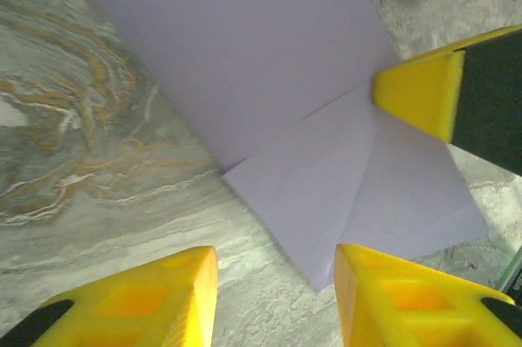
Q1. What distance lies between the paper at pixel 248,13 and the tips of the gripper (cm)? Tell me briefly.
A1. Something like 10.9 cm.

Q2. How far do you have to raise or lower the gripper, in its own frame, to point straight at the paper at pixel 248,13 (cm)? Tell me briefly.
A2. It's 5.2 cm up.

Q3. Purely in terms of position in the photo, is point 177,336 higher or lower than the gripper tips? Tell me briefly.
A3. Point 177,336 is lower in the photo.

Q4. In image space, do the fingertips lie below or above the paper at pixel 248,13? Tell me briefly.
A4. In the photo, the fingertips are below the paper at pixel 248,13.

